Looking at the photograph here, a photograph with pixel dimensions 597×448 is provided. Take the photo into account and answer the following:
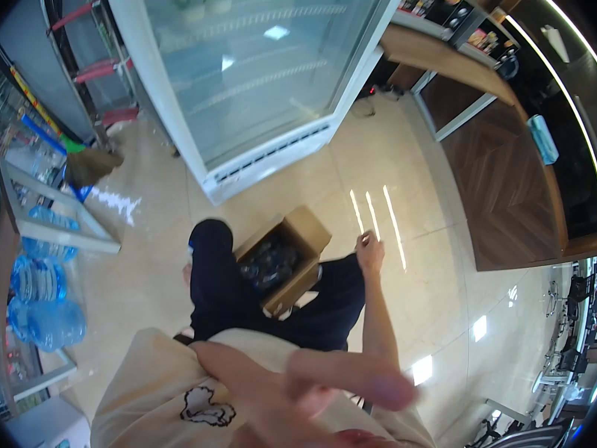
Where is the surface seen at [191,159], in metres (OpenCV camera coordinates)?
(-0.288, -0.176, 0.554)

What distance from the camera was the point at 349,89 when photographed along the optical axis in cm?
69.8

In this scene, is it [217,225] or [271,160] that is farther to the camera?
[271,160]

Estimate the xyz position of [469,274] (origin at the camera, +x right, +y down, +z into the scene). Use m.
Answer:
(1.183, 0.346, 1.227)

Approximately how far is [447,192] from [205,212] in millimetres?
1516

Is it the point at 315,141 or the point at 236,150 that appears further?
the point at 315,141

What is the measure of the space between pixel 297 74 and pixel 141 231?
37.32 inches

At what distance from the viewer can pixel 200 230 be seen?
67.1 centimetres

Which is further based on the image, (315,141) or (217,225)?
(315,141)

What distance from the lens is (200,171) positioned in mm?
639

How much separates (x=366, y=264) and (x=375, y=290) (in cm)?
8.5

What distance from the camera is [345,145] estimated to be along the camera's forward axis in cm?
124.4

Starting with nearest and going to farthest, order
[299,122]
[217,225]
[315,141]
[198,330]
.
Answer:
[198,330], [217,225], [299,122], [315,141]

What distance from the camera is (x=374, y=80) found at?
132.4cm

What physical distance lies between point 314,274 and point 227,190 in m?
0.45

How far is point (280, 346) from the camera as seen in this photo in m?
0.45

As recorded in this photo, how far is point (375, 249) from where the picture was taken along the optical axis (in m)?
0.60

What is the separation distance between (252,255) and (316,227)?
1.016 feet

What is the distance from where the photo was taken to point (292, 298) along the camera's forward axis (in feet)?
2.30

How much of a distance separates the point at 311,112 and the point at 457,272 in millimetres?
1317

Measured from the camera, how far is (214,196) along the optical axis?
0.82 m

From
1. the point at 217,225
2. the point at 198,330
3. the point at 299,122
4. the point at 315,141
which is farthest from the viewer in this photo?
the point at 315,141

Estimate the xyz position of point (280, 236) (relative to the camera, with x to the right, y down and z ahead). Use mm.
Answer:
(-78, 55, 976)
